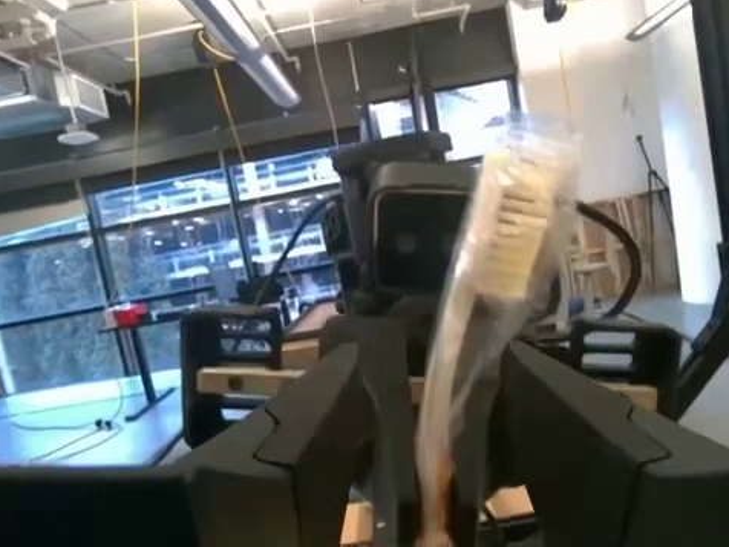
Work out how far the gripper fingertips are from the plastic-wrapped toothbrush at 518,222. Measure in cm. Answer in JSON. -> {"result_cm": 3.5}
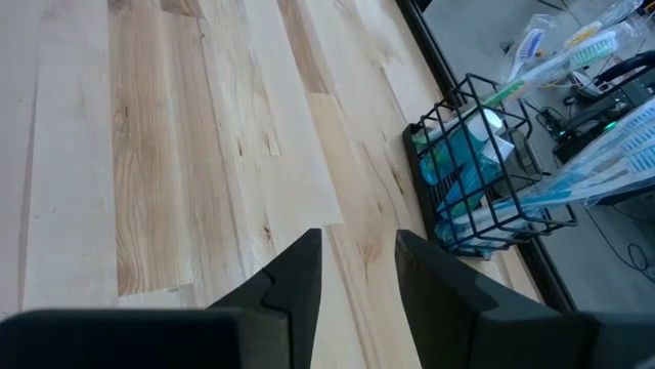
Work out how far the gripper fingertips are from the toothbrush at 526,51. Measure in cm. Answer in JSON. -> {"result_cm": 30.6}
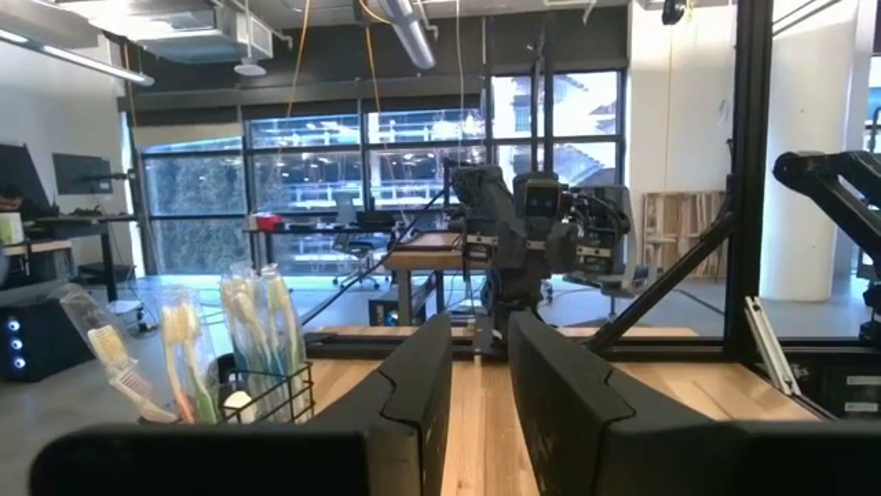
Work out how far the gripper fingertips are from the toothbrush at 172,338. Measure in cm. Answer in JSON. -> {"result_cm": 34.2}
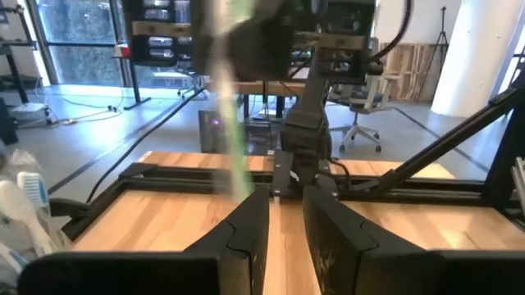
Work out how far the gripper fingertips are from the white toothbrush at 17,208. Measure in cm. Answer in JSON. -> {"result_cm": 19.9}
